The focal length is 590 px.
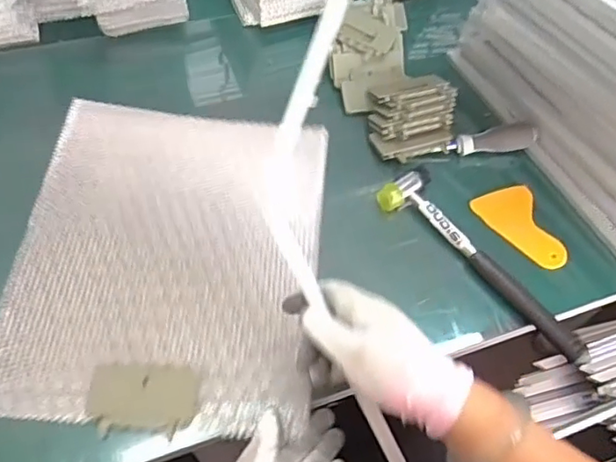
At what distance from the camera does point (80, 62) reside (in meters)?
0.713

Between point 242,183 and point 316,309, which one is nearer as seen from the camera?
point 316,309

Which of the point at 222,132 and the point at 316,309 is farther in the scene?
the point at 222,132

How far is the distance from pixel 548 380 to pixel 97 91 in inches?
26.10

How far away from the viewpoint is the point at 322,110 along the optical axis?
2.212ft

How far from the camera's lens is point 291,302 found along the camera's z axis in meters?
0.479

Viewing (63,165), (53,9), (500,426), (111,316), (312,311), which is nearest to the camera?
(500,426)

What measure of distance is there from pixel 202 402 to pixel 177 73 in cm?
46.6

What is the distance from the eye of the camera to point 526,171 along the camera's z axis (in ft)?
2.261

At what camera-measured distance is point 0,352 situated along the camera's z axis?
495 millimetres

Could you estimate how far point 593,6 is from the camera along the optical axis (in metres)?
0.494

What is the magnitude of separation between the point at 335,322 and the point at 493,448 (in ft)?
0.465

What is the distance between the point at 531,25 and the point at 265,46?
322 mm

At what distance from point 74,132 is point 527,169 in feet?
1.671

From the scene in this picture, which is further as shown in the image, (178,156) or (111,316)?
(178,156)

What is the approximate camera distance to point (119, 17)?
685 millimetres

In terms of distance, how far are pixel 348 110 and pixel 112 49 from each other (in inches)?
11.89

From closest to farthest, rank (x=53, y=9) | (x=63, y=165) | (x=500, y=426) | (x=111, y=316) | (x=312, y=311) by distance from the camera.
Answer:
(x=500, y=426)
(x=312, y=311)
(x=111, y=316)
(x=63, y=165)
(x=53, y=9)

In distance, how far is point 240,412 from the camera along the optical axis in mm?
489

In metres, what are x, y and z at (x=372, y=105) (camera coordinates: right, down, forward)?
(0.072, -0.141, 0.663)

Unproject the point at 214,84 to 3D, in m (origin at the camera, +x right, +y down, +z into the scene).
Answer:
(-0.180, -0.283, 1.139)

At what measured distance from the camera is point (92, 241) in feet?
1.880

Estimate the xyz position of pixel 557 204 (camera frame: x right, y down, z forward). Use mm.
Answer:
(283, -30, 666)
